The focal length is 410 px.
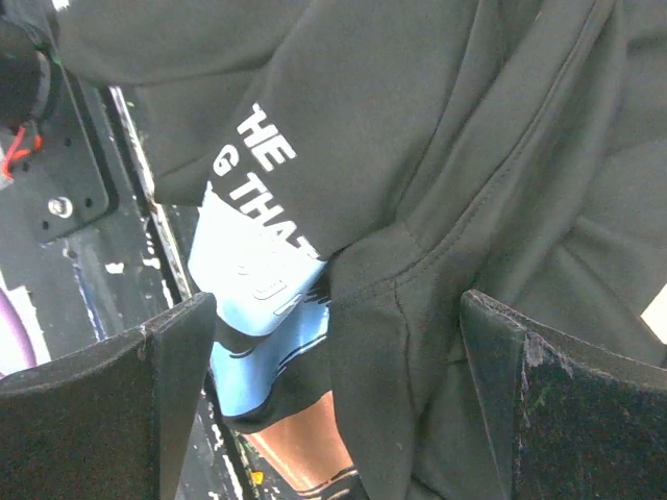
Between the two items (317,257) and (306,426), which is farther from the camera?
(306,426)

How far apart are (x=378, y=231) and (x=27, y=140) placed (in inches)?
9.93

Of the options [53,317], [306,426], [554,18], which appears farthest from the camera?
[53,317]

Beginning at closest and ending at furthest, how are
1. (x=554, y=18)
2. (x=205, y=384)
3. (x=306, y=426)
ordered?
1. (x=554, y=18)
2. (x=306, y=426)
3. (x=205, y=384)

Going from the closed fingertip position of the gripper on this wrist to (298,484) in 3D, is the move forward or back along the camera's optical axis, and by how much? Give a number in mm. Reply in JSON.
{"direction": "forward", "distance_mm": 29}

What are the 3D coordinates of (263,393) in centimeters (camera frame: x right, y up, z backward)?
(-3.3, -5.9, -17.6)

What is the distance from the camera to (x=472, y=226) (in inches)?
5.42

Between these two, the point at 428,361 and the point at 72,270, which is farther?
the point at 72,270

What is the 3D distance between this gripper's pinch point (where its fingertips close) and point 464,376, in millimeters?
55

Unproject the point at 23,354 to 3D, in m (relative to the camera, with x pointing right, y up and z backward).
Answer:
(-0.227, -0.071, -0.289)

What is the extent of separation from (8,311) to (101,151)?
0.470 feet

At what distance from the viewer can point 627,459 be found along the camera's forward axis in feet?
0.210

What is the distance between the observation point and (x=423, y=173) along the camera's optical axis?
0.487 ft

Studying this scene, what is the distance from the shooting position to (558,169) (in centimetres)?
14.4

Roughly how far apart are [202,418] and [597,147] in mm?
249

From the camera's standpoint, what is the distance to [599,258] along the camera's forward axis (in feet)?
0.507

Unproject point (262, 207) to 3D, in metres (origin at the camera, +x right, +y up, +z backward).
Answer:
(-0.029, 0.018, -0.150)

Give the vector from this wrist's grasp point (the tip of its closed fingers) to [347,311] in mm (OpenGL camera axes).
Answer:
(4, -5, -2)

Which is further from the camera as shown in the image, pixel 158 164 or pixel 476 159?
pixel 158 164

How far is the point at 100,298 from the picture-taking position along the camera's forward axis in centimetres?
26.3

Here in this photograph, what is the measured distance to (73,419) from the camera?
7.0cm

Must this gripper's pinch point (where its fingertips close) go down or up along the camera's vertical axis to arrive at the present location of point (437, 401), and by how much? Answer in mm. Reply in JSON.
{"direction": "down", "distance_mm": 39}

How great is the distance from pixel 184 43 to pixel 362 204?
4.89 inches

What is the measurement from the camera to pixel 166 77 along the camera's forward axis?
19.1 cm

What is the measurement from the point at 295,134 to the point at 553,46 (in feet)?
0.306

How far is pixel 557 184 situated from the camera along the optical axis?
14.4 cm

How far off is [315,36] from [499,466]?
0.514 ft
